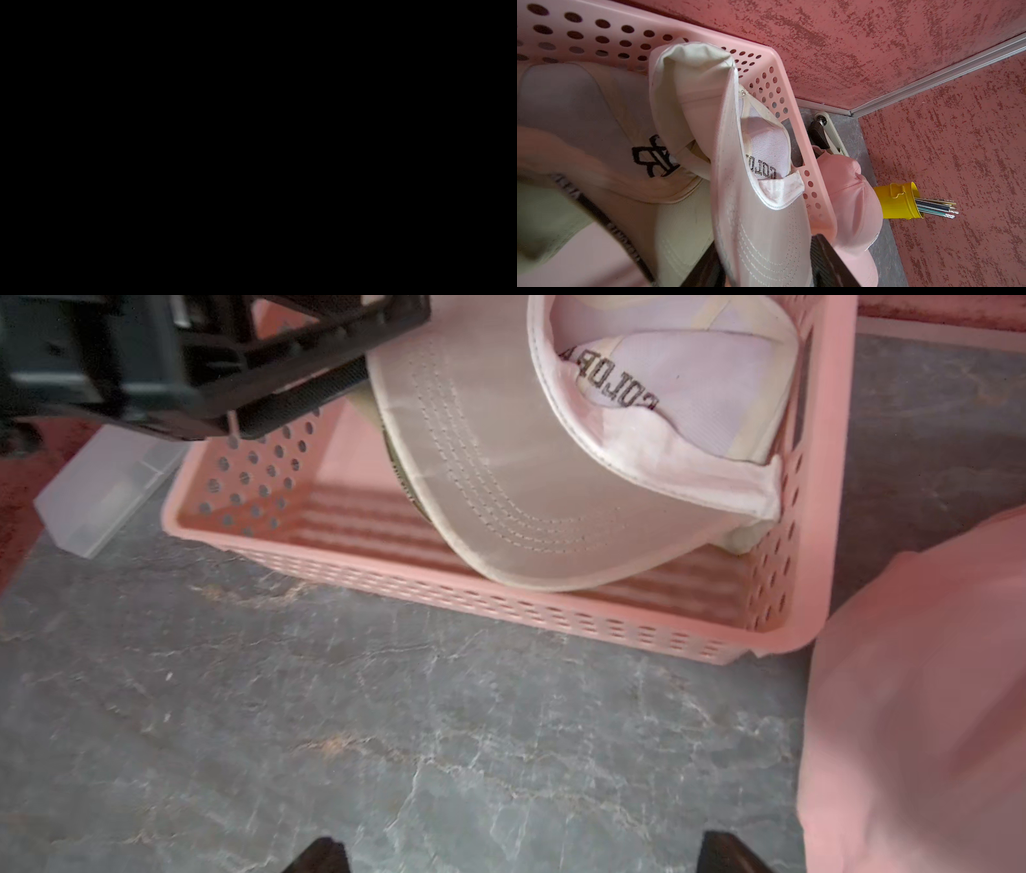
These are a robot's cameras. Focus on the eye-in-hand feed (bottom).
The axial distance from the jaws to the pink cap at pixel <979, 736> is 1.7 in.
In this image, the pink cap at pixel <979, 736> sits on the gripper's right.
